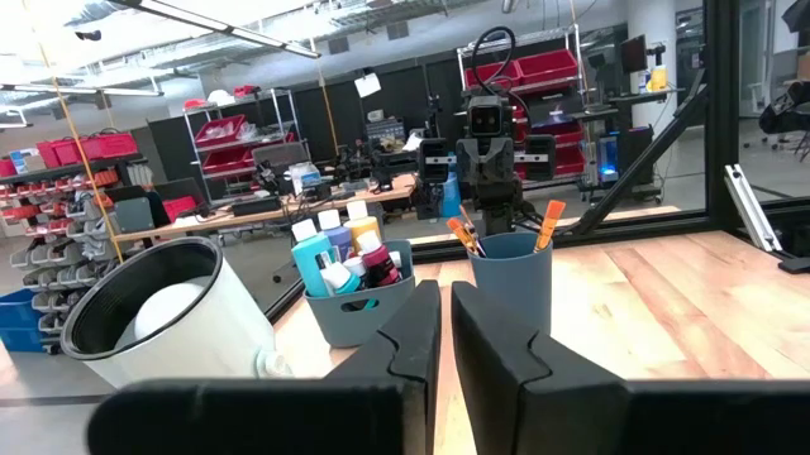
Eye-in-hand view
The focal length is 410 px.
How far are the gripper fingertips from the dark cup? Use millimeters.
Approx. 293 millimeters.
